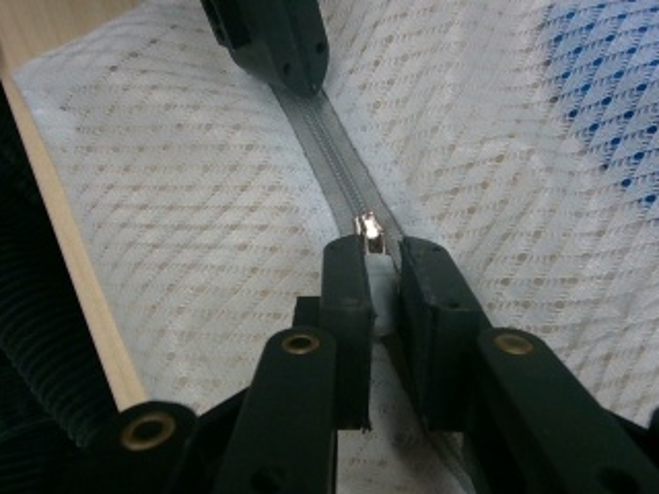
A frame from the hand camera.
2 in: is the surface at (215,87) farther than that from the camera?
yes

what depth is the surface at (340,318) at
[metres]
0.072 m

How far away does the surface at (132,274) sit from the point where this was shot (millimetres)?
124 mm

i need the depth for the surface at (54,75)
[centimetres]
13.9 cm

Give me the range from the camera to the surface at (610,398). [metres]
0.105 m

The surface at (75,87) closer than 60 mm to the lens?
no

